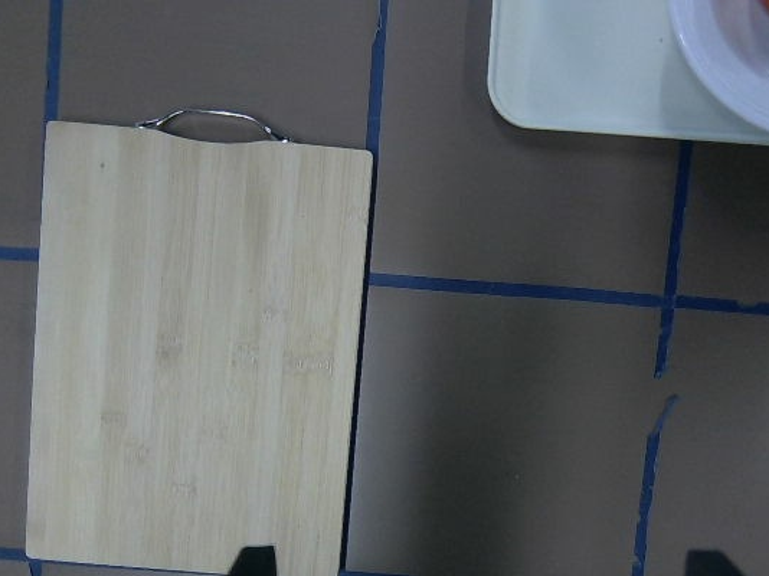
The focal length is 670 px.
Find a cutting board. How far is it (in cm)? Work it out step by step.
Location: (202, 265)
Opposite edges: (178, 569), (209, 143)
Size in pixels = sqrt((209 - 178)^2 + (569 - 143)^2) = 427 px
Actual size: about 32.8 cm
Distance = focal length * actual size / size in pixels = 670 * 32.8 / 427 = 51.5 cm
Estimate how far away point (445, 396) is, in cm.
52.5
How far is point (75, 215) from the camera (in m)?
0.500
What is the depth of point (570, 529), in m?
0.535
